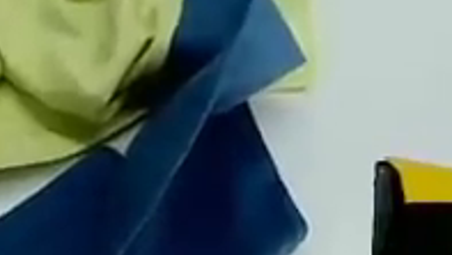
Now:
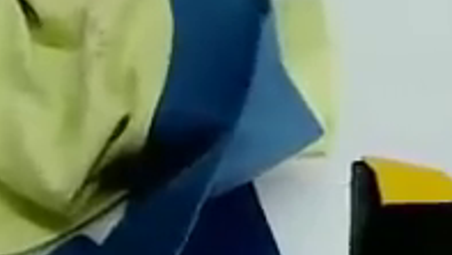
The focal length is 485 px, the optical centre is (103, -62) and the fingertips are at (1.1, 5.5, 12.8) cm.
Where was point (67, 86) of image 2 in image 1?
[98, 26]
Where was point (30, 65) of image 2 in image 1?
[64, 9]
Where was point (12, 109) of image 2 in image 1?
[48, 41]
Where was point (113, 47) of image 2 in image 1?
out of view
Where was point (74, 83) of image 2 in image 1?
[104, 24]
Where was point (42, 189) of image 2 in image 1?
[78, 97]
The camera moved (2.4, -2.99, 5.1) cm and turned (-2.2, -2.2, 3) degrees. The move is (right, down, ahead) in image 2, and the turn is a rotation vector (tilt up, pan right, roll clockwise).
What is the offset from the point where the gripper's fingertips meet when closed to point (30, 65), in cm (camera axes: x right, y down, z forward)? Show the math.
In image 1: (64, 9)
Lens distortion: small
Corrected for the turn = (64, 9) rotated by (2.2, 2.2, -3) degrees = (86, -9)
Disparity in y = -9 - 65 = -74 px
Pixels from centre = -9 - (-62) = 53 px
Depth = (focal length × move down - pixels from centre × move ahead) / disparity = (485 × (-2.99) - 53 × 5.1) / (-74) = (-1450.15 - 270.3) / (-74) = -1720.45 / (-74) = 23.2 cm
Right of the camera ≈ -3.6 cm
Down from the camera ≈ 6.3 cm
Offset = (right, down, depth) - fingertips = (-3.6, 6.3, 23.2) - (1.1, 5.5, 12.8) = (-4.7, 0.8, 10.4) cm
Between the fingers? no
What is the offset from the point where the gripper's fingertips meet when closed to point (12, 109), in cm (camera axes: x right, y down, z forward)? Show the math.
In image 1: (48, 41)
Lens distortion: too large to triangulate
Estimated depth ≈ 20.7 cm
Right of the camera ≈ -4.1 cm
Down from the camera ≈ 7.7 cm
Offset = (right, down, depth) - fingertips = (-4.1, 7.7, 20.7) - (1.1, 5.5, 12.8) = (-5.2, 2.2, 7.9) cm
Between the fingers? no
